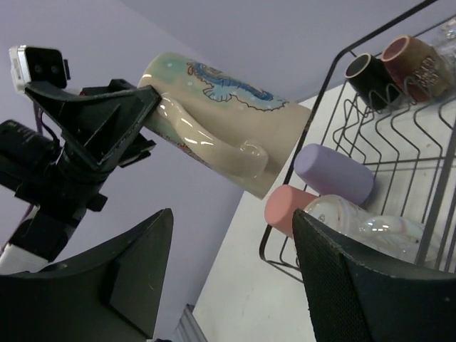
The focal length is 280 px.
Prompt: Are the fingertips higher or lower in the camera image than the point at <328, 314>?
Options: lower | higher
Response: higher

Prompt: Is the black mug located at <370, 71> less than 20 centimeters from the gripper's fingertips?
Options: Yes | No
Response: No

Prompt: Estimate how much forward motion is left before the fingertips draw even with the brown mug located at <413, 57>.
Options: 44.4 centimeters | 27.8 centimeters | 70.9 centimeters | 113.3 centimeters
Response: 27.8 centimeters

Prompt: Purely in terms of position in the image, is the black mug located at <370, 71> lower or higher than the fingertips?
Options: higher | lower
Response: higher

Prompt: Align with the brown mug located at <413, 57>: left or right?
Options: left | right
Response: right

